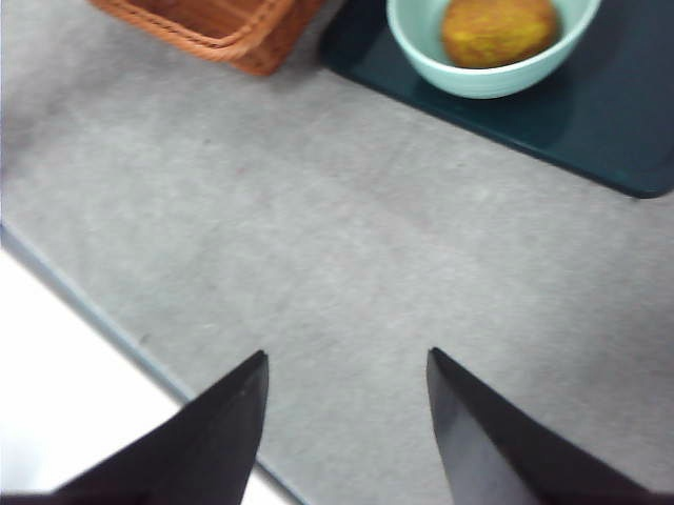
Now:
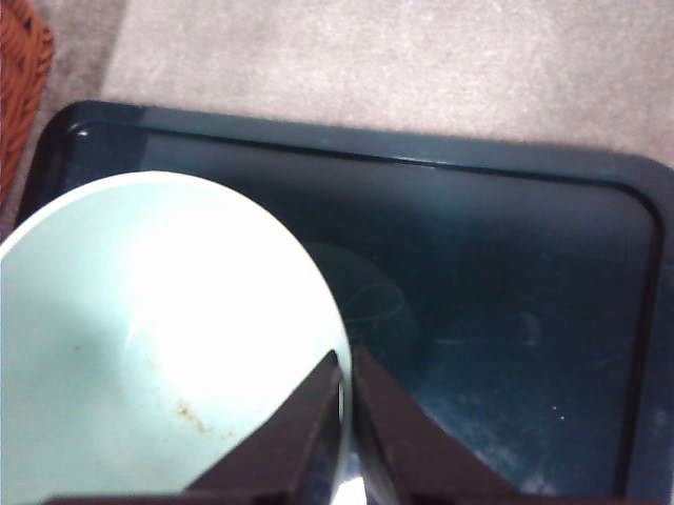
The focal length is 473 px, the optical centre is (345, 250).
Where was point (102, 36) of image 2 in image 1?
out of view
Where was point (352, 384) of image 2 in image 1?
on the gripper
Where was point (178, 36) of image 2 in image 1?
out of view
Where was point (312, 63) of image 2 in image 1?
out of view
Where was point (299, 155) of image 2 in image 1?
out of view
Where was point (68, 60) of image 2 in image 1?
out of view
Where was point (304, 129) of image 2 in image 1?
out of view
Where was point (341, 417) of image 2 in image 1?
on the gripper
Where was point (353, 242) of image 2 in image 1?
out of view
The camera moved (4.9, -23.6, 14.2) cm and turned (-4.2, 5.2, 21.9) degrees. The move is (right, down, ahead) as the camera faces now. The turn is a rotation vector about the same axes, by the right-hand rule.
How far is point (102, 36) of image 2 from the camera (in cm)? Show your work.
Same point in image 1: out of view, so can't triangulate
Depth by eye ≈ 23.0 cm
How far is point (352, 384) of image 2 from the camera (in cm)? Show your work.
Same point in image 1: it moves with the camera, so can't triangulate
Depth by eye ≈ 10.9 cm
